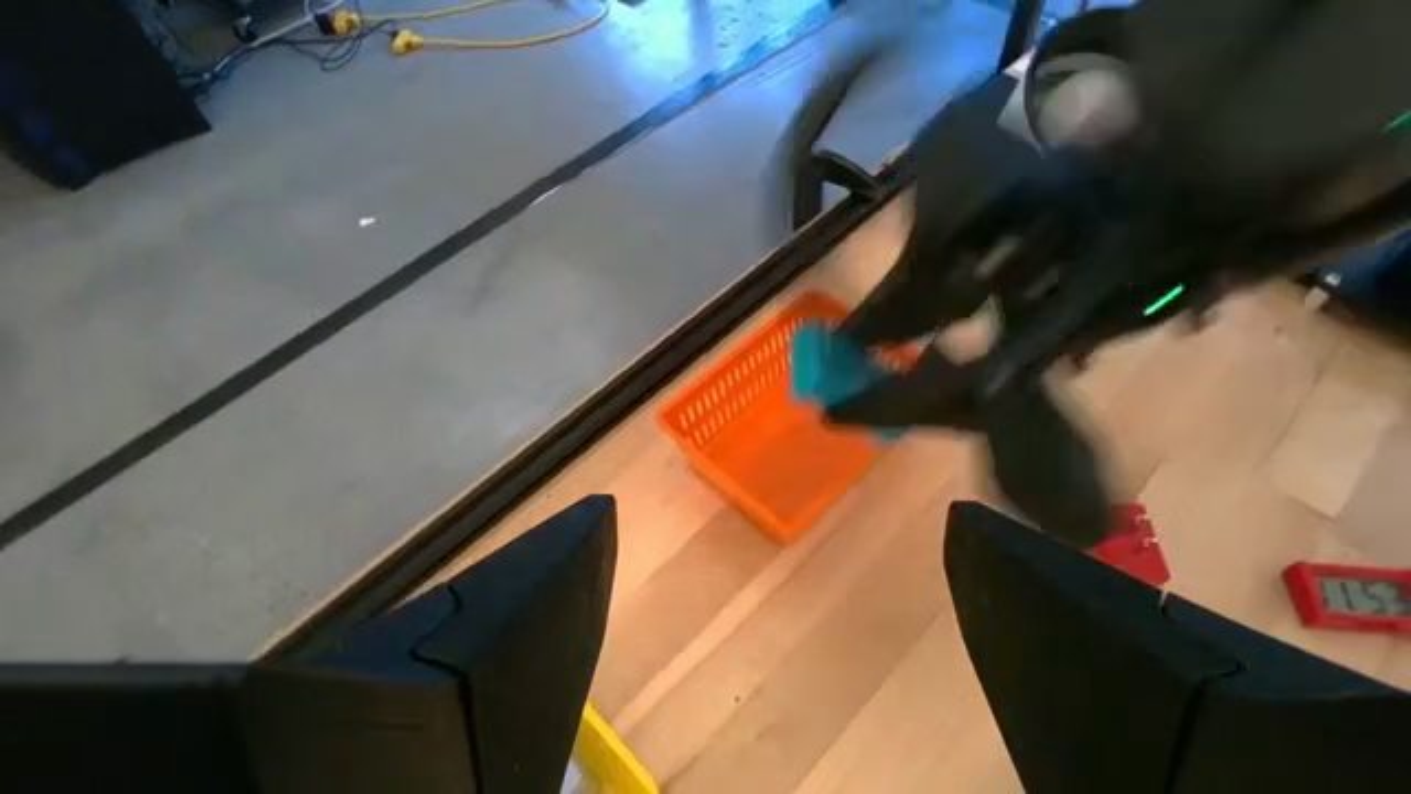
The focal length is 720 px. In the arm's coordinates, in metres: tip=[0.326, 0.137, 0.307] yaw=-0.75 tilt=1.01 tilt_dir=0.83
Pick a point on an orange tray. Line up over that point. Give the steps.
Orange tray: pixel (777, 462)
Spot straight below the gripper: below the picture
Offset right in the picture: about 0.027 m
Offset up in the picture: about 0.212 m
Picture right, in the arm's axes = (cos(yaw), sin(yaw)) = (cos(-0.75), sin(-0.75)) = (0.732, -0.682)
Picture up, in the arm's axes = (-sin(yaw), cos(yaw)) = (0.682, 0.732)
Move = offset right * picture right + offset up * picture up = 0.027 * (0.732, -0.682) + 0.212 * (0.682, 0.732) = (0.164, 0.137) m
New position = tip + move = (0.326, 0.137) + (0.164, 0.137) = (0.490, 0.274) m
Distance to move = sqrt(0.164^2 + 0.137^2) = 0.214 m
Lined up before moving (within 0.02 m)? 0.214 >= 0.02, so no
